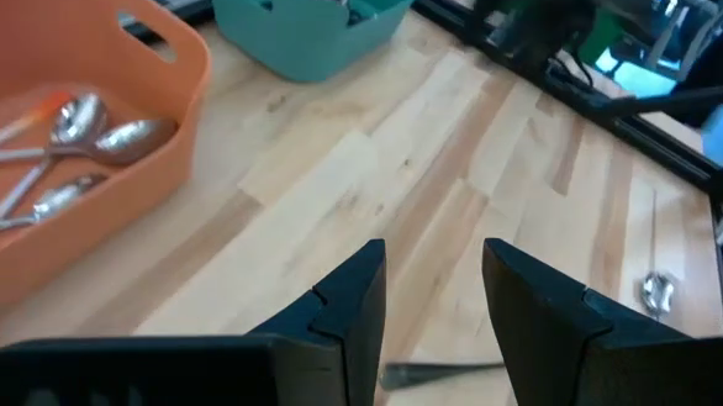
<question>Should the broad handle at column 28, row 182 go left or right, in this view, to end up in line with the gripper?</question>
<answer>Right</answer>
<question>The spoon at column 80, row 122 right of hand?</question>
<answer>No</answer>
